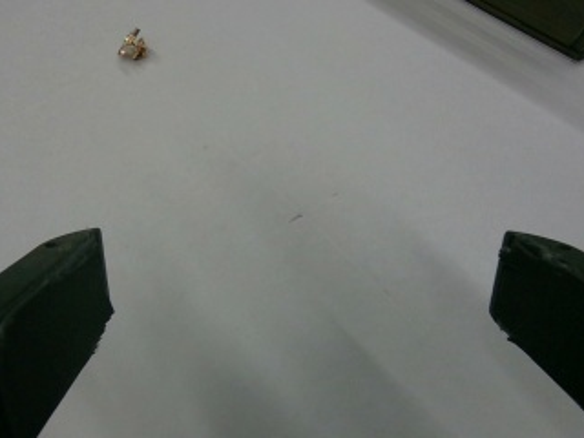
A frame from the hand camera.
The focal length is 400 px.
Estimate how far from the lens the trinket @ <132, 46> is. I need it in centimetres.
18.6 cm.

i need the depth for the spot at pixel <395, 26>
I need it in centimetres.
21.5 cm.

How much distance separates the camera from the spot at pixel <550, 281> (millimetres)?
79 mm.

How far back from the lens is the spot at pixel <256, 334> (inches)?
5.1 in.

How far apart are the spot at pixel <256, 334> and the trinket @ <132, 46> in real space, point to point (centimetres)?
14.9 cm.

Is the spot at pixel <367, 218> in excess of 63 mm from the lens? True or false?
True.

